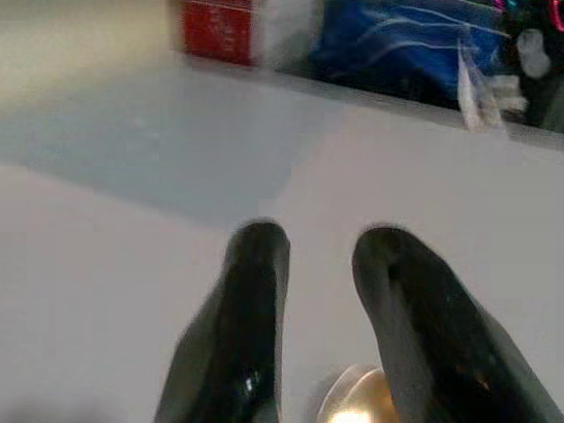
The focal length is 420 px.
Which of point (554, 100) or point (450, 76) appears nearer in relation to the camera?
point (450, 76)

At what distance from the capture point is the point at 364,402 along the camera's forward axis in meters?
0.190

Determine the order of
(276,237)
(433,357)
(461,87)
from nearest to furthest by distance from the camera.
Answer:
(433,357) → (276,237) → (461,87)

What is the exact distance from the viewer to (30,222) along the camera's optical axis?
287mm

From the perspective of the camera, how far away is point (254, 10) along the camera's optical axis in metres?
0.659

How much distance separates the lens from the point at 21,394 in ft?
0.612

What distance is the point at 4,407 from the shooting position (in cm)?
18.2

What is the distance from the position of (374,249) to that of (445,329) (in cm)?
2.9

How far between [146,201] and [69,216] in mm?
53

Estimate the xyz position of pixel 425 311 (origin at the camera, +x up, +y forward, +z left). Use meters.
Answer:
(-0.016, 0.067, -0.023)

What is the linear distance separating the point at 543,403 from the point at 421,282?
0.024m

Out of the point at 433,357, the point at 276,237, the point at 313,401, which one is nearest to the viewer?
the point at 433,357

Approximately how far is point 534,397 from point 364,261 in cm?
4.3

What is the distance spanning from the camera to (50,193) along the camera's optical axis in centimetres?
31.7

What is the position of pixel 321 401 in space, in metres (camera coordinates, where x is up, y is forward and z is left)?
(-0.088, 0.191, -0.018)

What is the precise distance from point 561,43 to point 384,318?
95.9 centimetres

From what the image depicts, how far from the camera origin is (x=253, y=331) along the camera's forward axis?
62 mm

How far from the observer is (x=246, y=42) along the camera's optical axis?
689 millimetres

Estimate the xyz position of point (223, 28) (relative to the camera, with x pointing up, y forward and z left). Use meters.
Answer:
(0.303, 0.688, 0.096)

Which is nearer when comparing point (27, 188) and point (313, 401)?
point (313, 401)

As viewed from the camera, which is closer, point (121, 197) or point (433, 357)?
point (433, 357)

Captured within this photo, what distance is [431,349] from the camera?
0.062 m

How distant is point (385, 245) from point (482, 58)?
0.695 m
